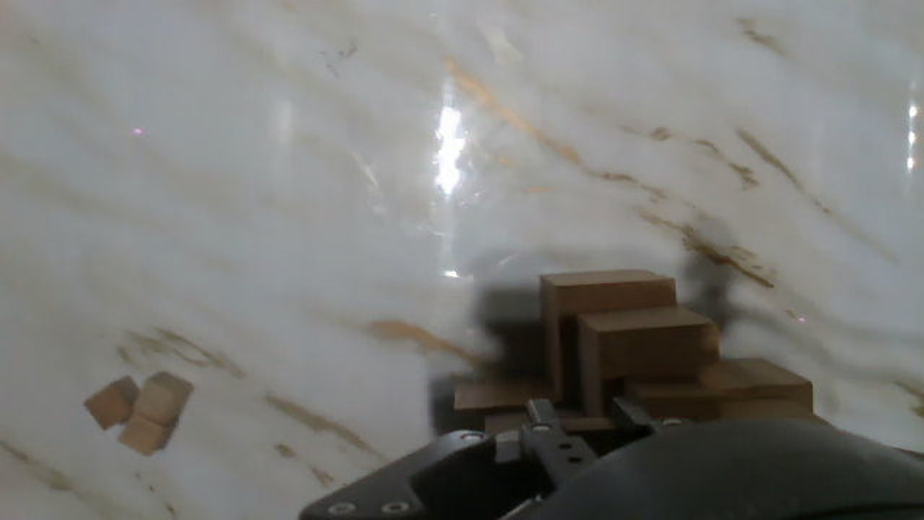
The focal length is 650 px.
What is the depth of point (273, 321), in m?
0.378
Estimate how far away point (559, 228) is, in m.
0.376
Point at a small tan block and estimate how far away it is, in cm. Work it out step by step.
Position in the image: (110, 403)
Edge pixels: (105, 388), (126, 419)
Size in the image = √((126 - 105)² + (419 - 388)²) = 37 px
True size ≈ 2.1 cm
Depth = focal length · true size / size in the image = 650 · 2.1 / 37 = 36.9 cm
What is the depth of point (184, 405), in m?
0.379
